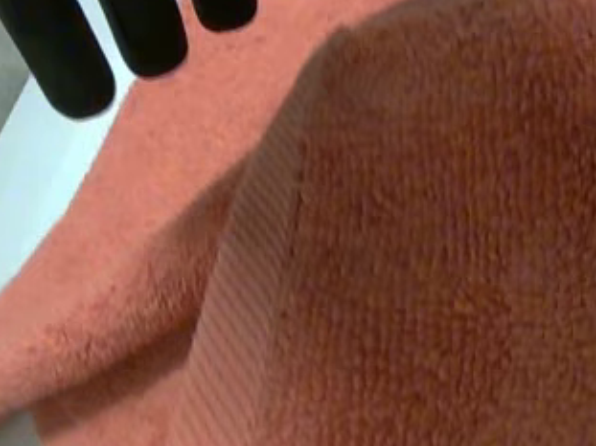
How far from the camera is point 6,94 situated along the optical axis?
54.8 centimetres

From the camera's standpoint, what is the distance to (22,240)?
377 millimetres

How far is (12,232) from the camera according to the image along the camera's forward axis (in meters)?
0.394

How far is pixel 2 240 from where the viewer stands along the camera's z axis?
1.326 ft
